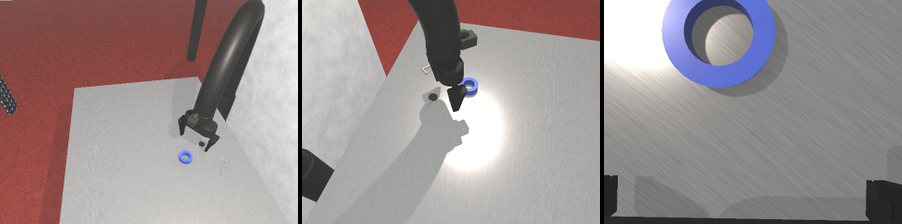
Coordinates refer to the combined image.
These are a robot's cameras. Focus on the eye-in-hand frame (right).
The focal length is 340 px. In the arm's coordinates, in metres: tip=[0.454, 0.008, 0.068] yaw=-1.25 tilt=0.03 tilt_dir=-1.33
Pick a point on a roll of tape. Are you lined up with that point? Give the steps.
Roll of tape: pixel (703, 1)
Spot straight below the gripper: (744, 179)
Offset right in the picture ~ -0.021 m
Offset up in the picture ~ 0.087 m
Picture right, in the arm's axes = (cos(yaw), sin(yaw)) = (cos(-1.25), sin(-1.25)) = (0.315, -0.949)
Picture up, in the arm's axes = (-sin(yaw), cos(yaw)) = (0.949, 0.315)
Move = offset right * picture right + offset up * picture up = -0.021 * (0.315, -0.949) + 0.087 * (0.949, 0.315) = (0.076, 0.047) m
Target = tip + move = (0.454, 0.008) + (0.076, 0.047) = (0.530, 0.055) m
Distance to move = sqrt(0.076**2 + 0.047**2) = 0.089 m
Lined up (within 0.02 m)? 0.089 >= 0.02, so no
